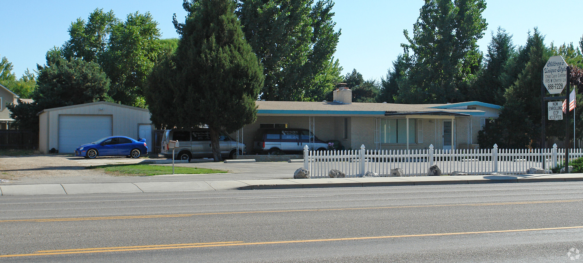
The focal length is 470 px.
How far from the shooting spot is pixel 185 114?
920 inches

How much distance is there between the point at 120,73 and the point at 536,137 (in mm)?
37922

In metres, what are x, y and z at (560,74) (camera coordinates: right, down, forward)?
(11.13, -2.35, 19.38)

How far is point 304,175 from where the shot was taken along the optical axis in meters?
16.1

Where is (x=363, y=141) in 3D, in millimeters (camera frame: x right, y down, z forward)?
(4331, 581, 28125)

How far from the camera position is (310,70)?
140ft

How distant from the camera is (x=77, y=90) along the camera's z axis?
130 ft

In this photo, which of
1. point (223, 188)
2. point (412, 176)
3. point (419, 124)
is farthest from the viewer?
point (419, 124)

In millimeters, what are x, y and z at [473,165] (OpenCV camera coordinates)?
(7831, 1457, 20156)

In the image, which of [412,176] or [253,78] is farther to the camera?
[253,78]

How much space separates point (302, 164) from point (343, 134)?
692cm

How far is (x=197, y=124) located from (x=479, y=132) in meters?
18.0

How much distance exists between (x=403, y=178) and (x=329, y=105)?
45.9 ft

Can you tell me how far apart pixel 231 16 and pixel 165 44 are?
32.3m

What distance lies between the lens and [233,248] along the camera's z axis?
20.5 feet

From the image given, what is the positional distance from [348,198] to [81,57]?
43.5 metres

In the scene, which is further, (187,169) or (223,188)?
(187,169)

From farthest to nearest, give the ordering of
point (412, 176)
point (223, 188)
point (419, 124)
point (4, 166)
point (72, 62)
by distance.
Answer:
point (72, 62) > point (419, 124) > point (4, 166) > point (412, 176) > point (223, 188)

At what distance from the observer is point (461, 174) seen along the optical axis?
17.5m

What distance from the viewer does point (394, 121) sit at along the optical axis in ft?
94.6

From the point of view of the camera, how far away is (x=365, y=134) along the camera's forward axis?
28.2m

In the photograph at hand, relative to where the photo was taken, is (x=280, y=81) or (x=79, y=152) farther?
(x=280, y=81)

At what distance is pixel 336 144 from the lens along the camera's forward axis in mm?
27547
